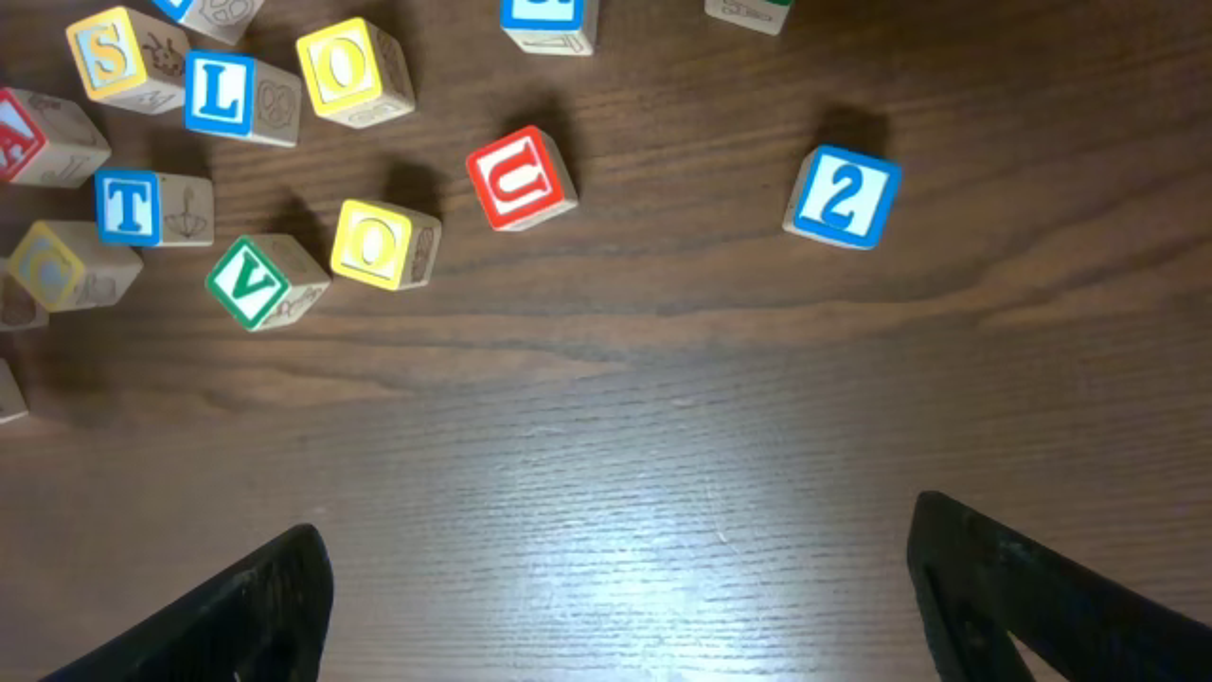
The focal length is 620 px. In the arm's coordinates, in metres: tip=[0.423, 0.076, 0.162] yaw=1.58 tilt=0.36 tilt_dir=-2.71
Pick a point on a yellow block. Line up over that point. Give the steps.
Yellow block: at (103, 38)
Spot straight below the gripper: (662, 379)
Offset right in the picture ≈ -0.223 m
Offset up in the picture ≈ 0.138 m
Picture right, in the arm's axes = (cos(yaw), sin(yaw)) = (cos(1.58), sin(1.58)) = (-0.009, 1.000)
Picture up, in the arm's axes = (-sin(yaw), cos(yaw)) = (-1.000, -0.009)
Move = offset right · picture right + offset up · picture up = -0.223 · (-0.009, 1.000) + 0.138 · (-1.000, -0.009) = (-0.136, -0.224) m
Target = tip + move = (0.423, 0.076) + (-0.136, -0.224) = (0.287, -0.148) m
Length of the move = √((-0.136)² + (-0.224)²) = 0.262 m
Lined up already (within 0.02 m)? 0.262 ≥ 0.02, so no
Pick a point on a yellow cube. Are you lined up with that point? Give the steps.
Yellow cube: at (355, 69)
Spot straight below the gripper: (662, 379)
Offset right in the picture ≈ -0.115 m
Offset up in the picture ≈ 0.122 m
Picture right, in the arm's axes = (cos(yaw), sin(yaw)) = (cos(1.58), sin(1.58)) = (-0.009, 1.000)
Picture up, in the arm's axes = (-sin(yaw), cos(yaw)) = (-1.000, -0.009)
Move = offset right · picture right + offset up · picture up = -0.115 · (-0.009, 1.000) + 0.122 · (-1.000, -0.009) = (-0.121, -0.116) m
Target = tip + move = (0.423, 0.076) + (-0.121, -0.116) = (0.302, -0.040) m
Length of the move = √((-0.121)² + (-0.116)²) = 0.168 m
Lined up (within 0.02 m)? 0.168 ≥ 0.02, so no
